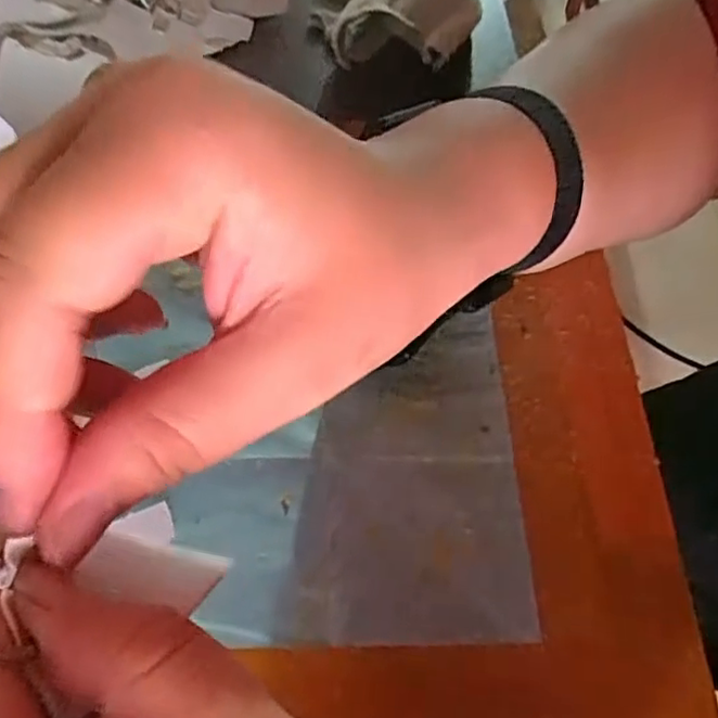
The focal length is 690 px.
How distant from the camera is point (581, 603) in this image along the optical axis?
23.4 centimetres

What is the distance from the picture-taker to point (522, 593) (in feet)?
0.776

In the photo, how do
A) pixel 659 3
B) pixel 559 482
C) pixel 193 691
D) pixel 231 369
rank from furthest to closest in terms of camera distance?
pixel 659 3
pixel 559 482
pixel 231 369
pixel 193 691

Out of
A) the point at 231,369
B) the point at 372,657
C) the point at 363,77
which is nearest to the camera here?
the point at 231,369

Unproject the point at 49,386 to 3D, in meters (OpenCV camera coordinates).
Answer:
(-0.053, 0.005, 0.116)

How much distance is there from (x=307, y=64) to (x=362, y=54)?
1.22 inches

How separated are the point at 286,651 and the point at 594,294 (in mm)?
193

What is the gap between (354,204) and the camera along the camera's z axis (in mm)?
145

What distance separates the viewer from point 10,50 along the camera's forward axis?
12.17 inches

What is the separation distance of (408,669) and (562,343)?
0.143 meters

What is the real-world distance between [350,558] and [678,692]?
0.110 meters

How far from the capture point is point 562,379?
0.280m

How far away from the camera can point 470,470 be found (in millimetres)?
258

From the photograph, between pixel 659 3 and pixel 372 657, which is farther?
pixel 659 3

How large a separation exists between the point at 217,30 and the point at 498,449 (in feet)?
0.863

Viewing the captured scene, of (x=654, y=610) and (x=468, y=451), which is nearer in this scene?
(x=654, y=610)

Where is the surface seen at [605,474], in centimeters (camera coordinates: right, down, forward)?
(9.0, 4.2, 25.8)

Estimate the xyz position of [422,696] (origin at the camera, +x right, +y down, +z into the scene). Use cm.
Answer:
(2.0, 10.6, 22.0)

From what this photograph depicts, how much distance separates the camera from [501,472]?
25.7cm

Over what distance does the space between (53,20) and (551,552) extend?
330 millimetres

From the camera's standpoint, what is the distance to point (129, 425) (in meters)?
0.126

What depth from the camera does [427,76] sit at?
0.361 metres

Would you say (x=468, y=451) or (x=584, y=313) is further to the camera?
(x=584, y=313)
